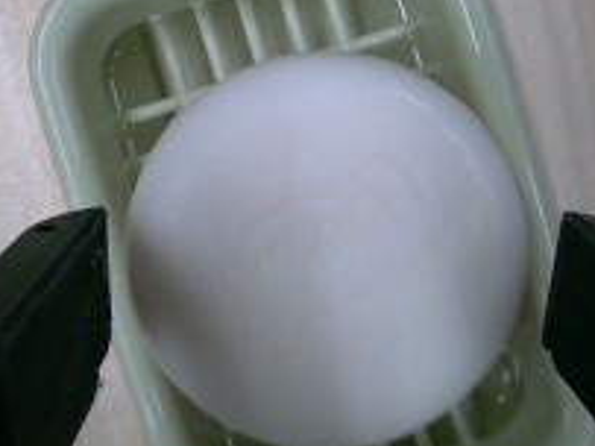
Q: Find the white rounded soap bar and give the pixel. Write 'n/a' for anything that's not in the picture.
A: (326, 245)
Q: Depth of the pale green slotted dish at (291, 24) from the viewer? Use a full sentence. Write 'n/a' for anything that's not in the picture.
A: The pale green slotted dish at (291, 24) is at a depth of 13.1 cm.
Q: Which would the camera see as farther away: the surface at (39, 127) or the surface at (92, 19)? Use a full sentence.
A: Comparing the surface at (39, 127) with the surface at (92, 19), the object at greater depth is the surface at (39, 127).
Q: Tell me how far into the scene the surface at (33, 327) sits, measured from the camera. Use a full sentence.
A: As far as I can tell, the surface at (33, 327) is 6.6 cm from the camera.
